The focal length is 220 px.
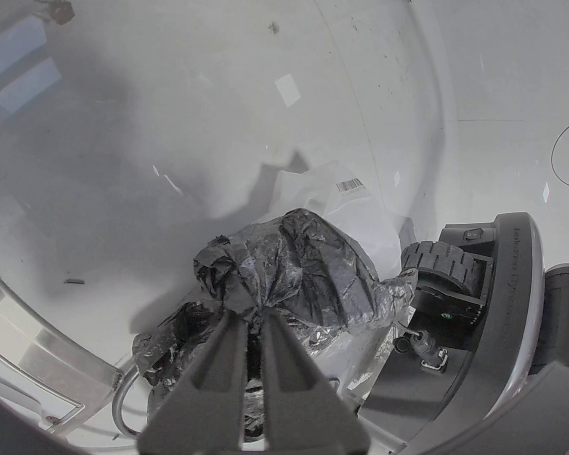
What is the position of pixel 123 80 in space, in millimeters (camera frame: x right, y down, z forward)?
(-67, -61, 62)

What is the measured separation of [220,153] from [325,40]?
14.5cm

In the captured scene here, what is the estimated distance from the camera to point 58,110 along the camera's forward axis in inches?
1.89

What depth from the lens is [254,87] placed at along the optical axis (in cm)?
10.9

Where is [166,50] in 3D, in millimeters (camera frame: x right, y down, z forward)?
(-53, -82, 71)

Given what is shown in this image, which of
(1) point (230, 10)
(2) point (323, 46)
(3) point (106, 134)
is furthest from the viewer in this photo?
(2) point (323, 46)

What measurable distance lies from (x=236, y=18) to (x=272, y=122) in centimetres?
6.8

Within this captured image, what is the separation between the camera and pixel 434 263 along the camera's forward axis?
284 millimetres

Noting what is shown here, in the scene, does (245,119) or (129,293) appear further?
(245,119)

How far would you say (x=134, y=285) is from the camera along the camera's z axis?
8.6 centimetres

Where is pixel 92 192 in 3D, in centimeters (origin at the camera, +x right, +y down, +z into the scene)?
(-7.7, -1.2, 6.6)

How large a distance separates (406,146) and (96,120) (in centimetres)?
37.8

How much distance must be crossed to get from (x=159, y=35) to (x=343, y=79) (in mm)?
159

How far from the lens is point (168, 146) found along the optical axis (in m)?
0.085

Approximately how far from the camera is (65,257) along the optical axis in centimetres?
6.3

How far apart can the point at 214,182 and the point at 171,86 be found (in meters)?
0.052

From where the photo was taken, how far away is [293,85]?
12.9 cm

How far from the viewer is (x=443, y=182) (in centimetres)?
65.2

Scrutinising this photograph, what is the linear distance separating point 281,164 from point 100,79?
0.109 meters

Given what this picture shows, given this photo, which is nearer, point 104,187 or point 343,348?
point 104,187

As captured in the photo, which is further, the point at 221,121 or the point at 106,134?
the point at 221,121

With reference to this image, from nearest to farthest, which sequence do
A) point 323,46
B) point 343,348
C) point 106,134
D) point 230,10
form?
point 106,134 → point 230,10 → point 323,46 → point 343,348

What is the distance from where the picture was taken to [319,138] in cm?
15.7
